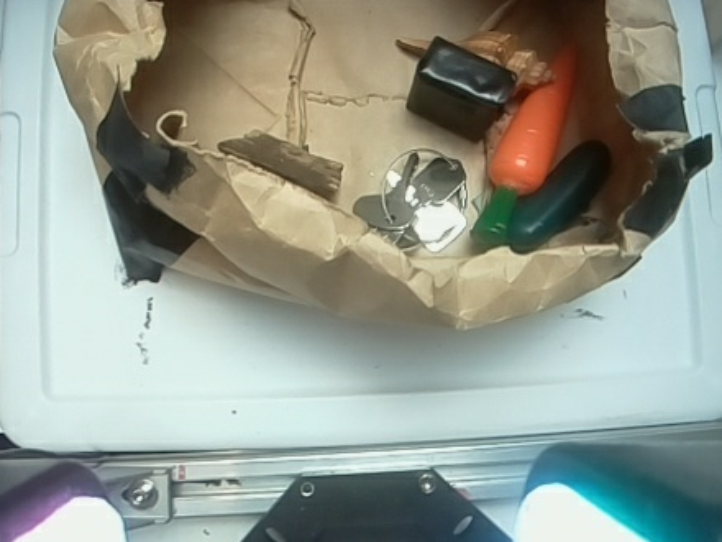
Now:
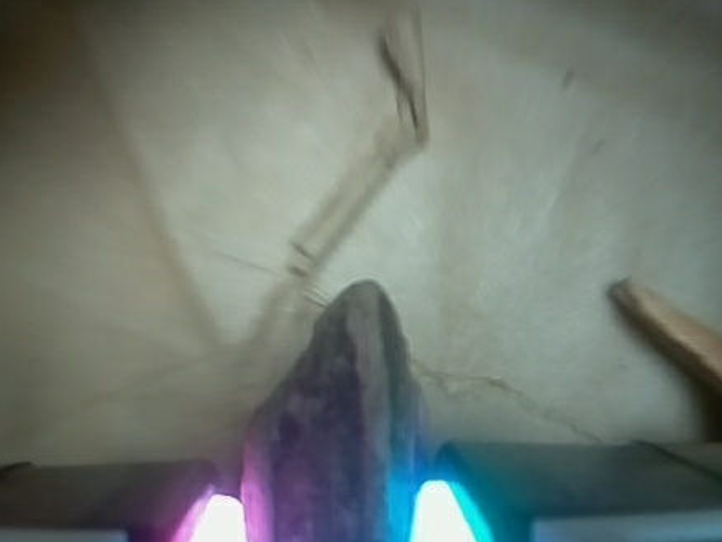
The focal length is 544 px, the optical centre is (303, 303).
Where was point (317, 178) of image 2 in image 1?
[287, 55]
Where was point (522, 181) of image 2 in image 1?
[350, 28]
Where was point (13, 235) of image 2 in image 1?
[197, 117]
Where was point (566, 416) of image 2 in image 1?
[400, 94]
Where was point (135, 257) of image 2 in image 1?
[240, 106]
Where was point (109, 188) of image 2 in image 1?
[222, 88]
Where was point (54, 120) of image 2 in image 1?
[195, 74]
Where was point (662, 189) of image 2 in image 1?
[394, 11]
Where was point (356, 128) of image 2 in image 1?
[292, 35]
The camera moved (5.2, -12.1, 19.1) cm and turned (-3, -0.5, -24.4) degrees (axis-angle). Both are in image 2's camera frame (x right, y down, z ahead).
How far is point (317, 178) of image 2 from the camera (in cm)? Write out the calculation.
Match in image 1: (287, 55)
Lens distortion: small
Without the rotation = (287, 55) rotated by (3, 0.5, 24.4) degrees = (404, 37)
Shift in y = 37 - 178 = -141 px
Pixels from centre = 37 - 303 = -266 px
Depth = (focal length * move down - pixels from centre * move ahead) / shift = (544 * (-12.1) - (-266) * 19.1) / (-141) = (-6582.4 - (-5080.6)) / (-141) = -1501.8 / (-141) = 10.7 cm
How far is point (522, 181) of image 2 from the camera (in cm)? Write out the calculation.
Match in image 1: (350, 28)
Lens distortion: small
Without the rotation = (350, 28) rotated by (3, 0.5, 24.4) degrees = (475, 38)
Shift in y = 38 - 181 = -143 px
Pixels from centre = 38 - 303 = -265 px
Depth = (focal length * move down - pixels from centre * move ahead) / shift = (544 * (-12.1) - (-265) * 19.1) / (-143) = (-6582.4 - (-5061.5)) / (-143) = -1520.9 / (-143) = 10.6 cm
